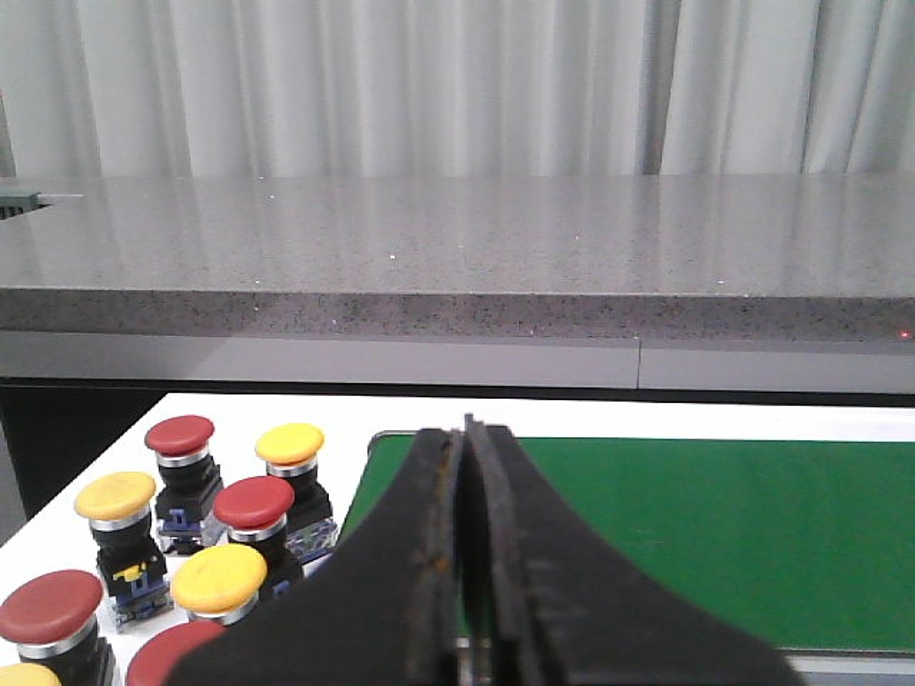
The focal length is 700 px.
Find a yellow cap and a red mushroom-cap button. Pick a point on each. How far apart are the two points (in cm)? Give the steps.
Yellow cap: pixel (220, 575), depth ~ 29.6 cm
Red mushroom-cap button: pixel (176, 436), depth ~ 40.5 cm
Gap in the image plane ~ 7.3 cm
Depth gap = 40.5 - 29.6 = 10.9 cm
Straight-line distance = sqrt(gap in the image plane**2 + depth gap**2) = sqrt(7.3**2 + 10.9**2) = 13.1 cm
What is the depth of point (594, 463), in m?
0.377
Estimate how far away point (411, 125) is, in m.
1.041
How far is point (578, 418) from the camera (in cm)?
56.5
